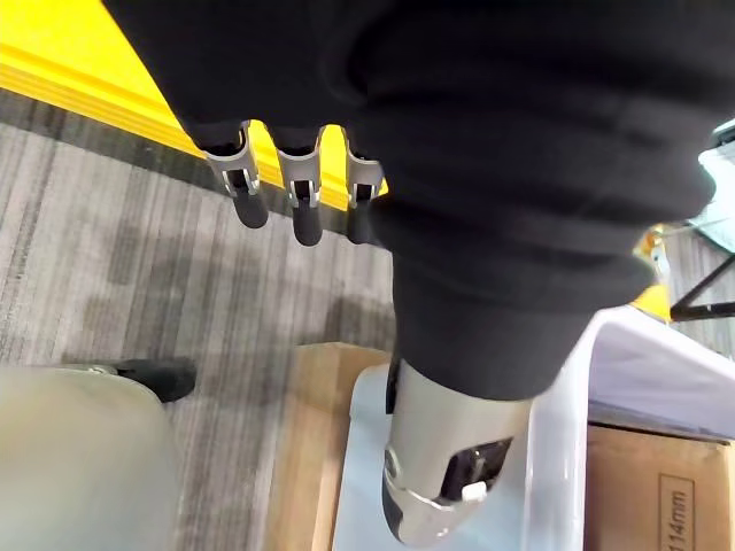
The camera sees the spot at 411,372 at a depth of 9 cm.
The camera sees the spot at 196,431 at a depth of 54 cm.
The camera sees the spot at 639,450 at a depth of 22 cm.
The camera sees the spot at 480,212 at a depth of 6 cm.
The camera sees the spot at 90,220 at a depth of 51 cm.
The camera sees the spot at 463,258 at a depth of 6 cm.
